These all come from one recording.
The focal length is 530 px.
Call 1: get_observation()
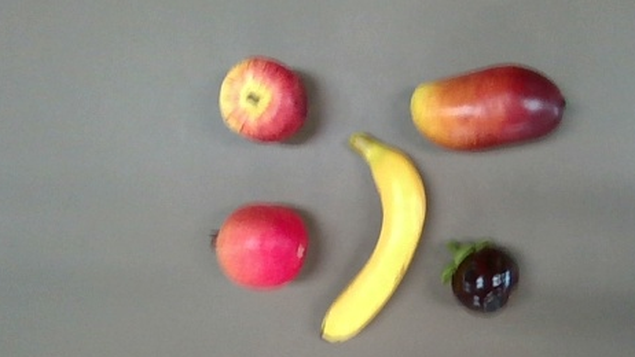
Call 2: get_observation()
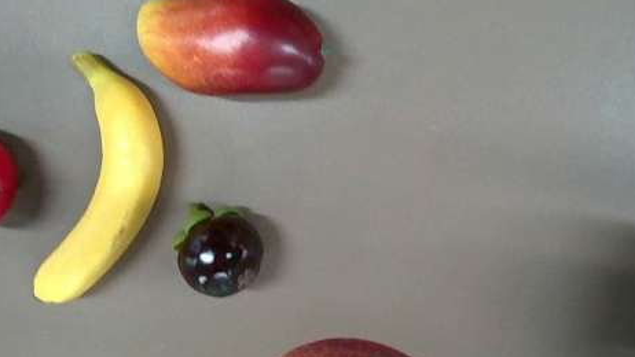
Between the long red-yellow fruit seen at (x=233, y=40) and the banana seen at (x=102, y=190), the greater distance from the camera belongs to the banana.
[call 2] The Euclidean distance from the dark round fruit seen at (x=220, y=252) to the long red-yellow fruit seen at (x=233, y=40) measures 14 centimetres.
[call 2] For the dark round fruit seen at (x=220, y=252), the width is 6 centimetres.
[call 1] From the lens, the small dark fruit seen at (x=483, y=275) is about 44 centimetres away.
